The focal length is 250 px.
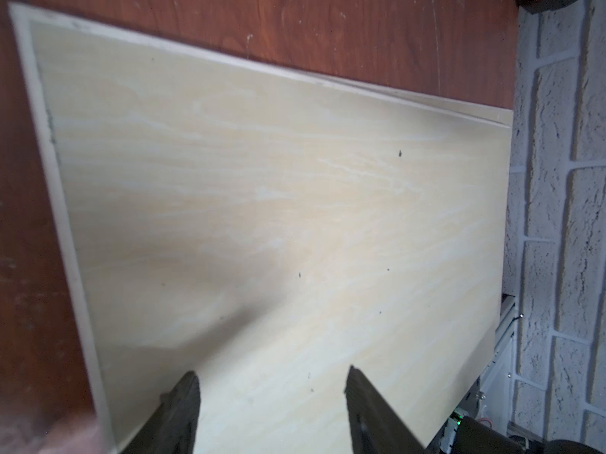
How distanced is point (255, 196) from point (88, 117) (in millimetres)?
67

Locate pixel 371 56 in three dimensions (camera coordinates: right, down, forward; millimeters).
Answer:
(45, -110, 183)

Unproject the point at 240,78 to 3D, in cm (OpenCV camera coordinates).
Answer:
(-2.9, -6.3, 11.3)

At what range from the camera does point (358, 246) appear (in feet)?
0.56

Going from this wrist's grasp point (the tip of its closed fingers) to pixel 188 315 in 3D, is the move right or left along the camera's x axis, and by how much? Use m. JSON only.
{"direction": "left", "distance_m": 0.041}

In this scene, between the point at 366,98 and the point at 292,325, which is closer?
the point at 292,325

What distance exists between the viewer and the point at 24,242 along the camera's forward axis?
7.3cm

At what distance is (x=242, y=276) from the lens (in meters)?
0.12

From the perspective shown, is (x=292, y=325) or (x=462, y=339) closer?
(x=292, y=325)

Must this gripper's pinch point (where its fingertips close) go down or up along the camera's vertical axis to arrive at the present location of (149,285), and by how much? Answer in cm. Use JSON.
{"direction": "up", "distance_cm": 3.0}

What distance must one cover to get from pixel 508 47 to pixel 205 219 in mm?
493

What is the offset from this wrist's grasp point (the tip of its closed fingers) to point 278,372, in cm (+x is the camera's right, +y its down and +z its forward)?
(-0.3, 2.2, 4.3)

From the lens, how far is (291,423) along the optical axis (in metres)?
0.14

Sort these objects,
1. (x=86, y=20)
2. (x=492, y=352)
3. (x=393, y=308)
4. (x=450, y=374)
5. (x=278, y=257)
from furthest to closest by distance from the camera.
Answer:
(x=492, y=352) > (x=450, y=374) > (x=393, y=308) > (x=278, y=257) > (x=86, y=20)

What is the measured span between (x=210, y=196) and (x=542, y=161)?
540mm

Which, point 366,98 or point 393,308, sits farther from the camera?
point 393,308

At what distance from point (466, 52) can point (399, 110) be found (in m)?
0.16

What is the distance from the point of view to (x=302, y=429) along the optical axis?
5.91 inches

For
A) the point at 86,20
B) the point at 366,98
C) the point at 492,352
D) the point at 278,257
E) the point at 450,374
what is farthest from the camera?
the point at 492,352

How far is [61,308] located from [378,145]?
0.613ft

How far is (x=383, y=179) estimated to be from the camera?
18.7 cm

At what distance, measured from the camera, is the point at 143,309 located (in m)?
0.10

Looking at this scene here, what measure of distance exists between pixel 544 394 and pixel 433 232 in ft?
1.66

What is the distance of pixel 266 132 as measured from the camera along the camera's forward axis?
12.2 centimetres

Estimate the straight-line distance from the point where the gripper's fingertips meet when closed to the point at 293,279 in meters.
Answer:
0.05

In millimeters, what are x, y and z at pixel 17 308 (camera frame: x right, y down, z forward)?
(-95, 25, 74)

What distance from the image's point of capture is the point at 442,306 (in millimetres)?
273
